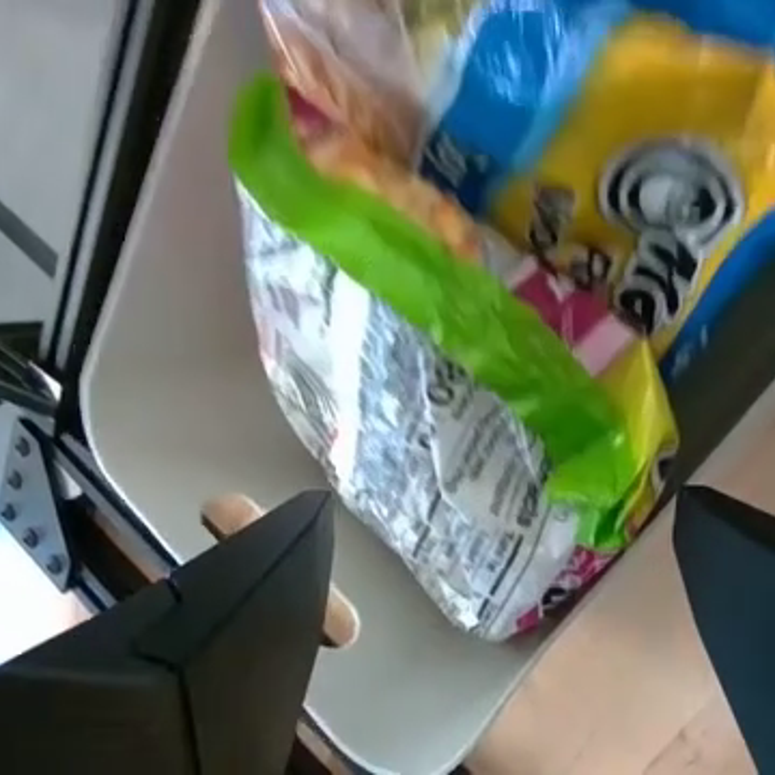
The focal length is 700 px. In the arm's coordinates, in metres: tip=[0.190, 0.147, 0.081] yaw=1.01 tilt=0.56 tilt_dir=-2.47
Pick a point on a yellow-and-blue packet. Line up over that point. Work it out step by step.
Yellow-and-blue packet: pixel (651, 149)
Going straight down, the gripper lands at: (535, 495)
Gap right in the image ~ 0.015 m
Gap up in the image ~ 0.057 m
Image right, in the arm's axes = (cos(yaw), sin(yaw)) = (cos(1.01), sin(1.01)) = (0.532, 0.847)
Image up, in the arm's axes = (-sin(yaw), cos(yaw)) = (-0.847, 0.532)
Move = gap right * image right + gap up * image up = 0.015 * (0.532, 0.847) + 0.057 * (-0.847, 0.532) = (-0.040, 0.043) m
Target = tip + move = (0.190, 0.147) + (-0.040, 0.043) = (0.150, 0.190) m
Length of the move = sqrt((-0.040)**2 + 0.043**2) = 0.059 m
Lined up already (within 0.02 m)? 0.059 >= 0.02, so no
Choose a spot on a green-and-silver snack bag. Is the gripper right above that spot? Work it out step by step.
Green-and-silver snack bag: pixel (435, 410)
Going straight down, the gripper lands at: (535, 495)
Gap right in the image ~ -0.017 m
Gap up in the image ~ 0.014 m
Image right, in the arm's axes = (cos(yaw), sin(yaw)) = (cos(1.01), sin(1.01)) = (0.532, 0.847)
Image up, in the arm's axes = (-sin(yaw), cos(yaw)) = (-0.847, 0.532)
Move = gap right * image right + gap up * image up = -0.017 * (0.532, 0.847) + 0.014 * (-0.847, 0.532) = (-0.021, -0.007) m
Target = tip + move = (0.190, 0.147) + (-0.021, -0.007) = (0.169, 0.140) m
Length of the move = sqrt((-0.021)**2 + (-0.007)**2) = 0.022 m
Lined up (within 0.02 m)? 0.022 >= 0.02, so no
